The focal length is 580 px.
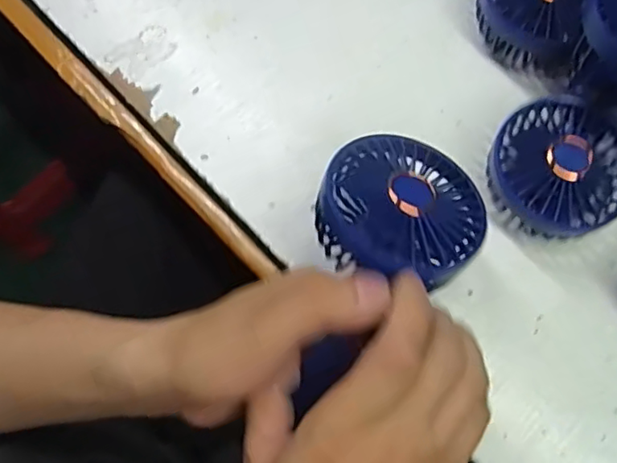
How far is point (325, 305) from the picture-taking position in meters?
0.248

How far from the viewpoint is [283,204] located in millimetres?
390

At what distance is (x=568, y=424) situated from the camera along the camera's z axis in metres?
0.344

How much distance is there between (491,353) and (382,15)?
251 millimetres

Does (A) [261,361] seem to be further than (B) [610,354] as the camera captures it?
No

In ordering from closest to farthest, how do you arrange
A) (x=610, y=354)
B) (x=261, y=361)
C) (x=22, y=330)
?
(x=261, y=361), (x=22, y=330), (x=610, y=354)

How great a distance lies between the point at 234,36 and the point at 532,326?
0.946 ft

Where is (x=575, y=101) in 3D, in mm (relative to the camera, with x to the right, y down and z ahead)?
(168, -82, 353)

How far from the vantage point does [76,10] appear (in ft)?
1.454

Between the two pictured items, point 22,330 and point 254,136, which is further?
point 254,136

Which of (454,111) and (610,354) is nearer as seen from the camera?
(610,354)

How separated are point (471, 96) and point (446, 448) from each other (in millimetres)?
248

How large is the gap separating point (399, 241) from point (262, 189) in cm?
14.8

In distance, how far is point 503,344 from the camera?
0.357m

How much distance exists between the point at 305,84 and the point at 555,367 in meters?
0.253

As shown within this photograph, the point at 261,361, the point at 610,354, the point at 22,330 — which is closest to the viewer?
the point at 261,361

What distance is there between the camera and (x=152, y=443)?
0.400m

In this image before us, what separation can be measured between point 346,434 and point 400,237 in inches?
3.67

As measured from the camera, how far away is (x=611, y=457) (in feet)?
1.105

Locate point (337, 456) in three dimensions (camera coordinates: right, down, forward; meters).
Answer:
(0.012, 0.089, 0.231)

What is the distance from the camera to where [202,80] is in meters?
0.419

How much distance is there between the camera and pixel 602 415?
1.123 feet

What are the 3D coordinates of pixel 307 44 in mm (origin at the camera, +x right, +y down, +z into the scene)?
(0, -136, 421)
